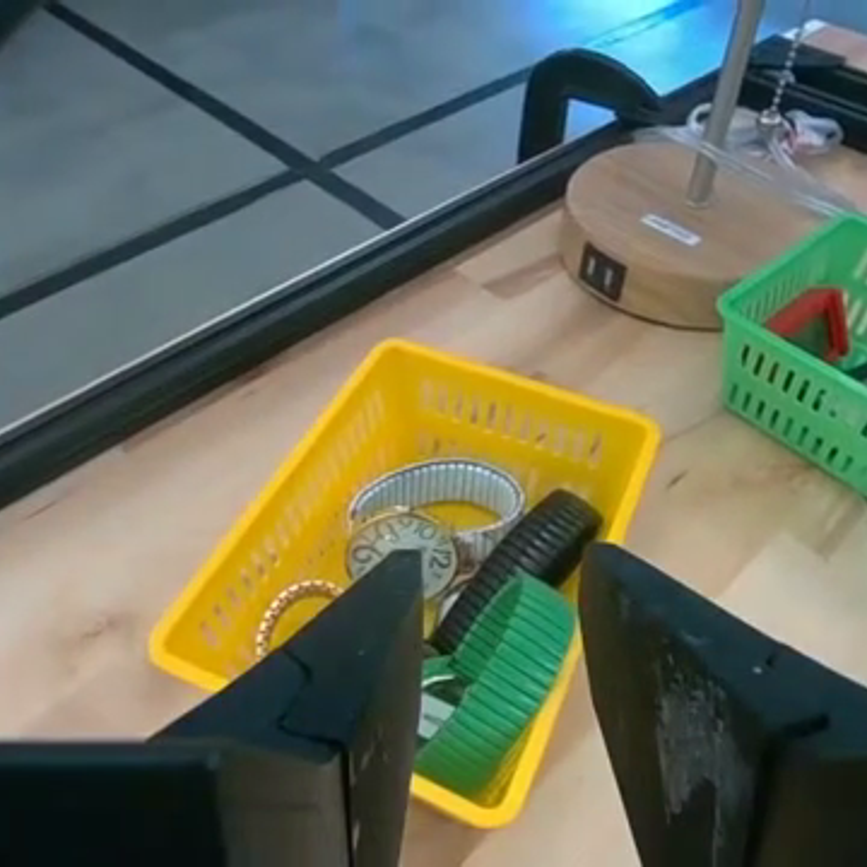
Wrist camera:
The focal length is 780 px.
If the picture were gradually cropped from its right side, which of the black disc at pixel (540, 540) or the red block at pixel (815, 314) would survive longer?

the black disc

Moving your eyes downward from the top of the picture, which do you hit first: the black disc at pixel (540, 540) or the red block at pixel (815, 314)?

the red block

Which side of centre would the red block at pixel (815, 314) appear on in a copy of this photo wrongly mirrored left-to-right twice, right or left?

right

